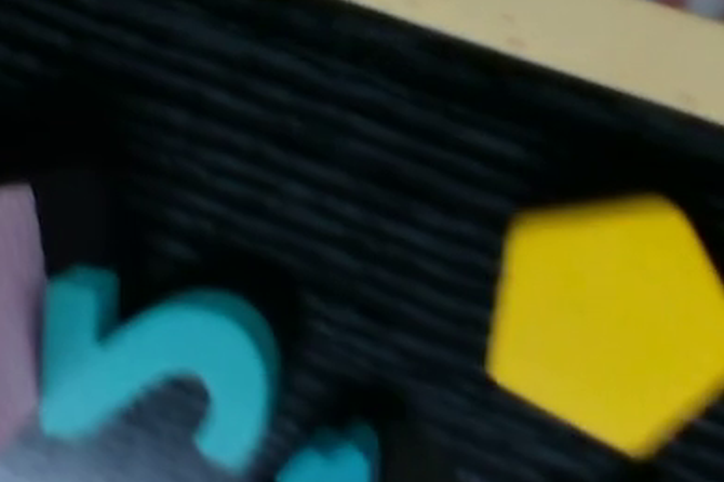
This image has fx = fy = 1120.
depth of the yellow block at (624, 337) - 13.8 centimeters.
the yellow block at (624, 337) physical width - 2.9 centimeters.
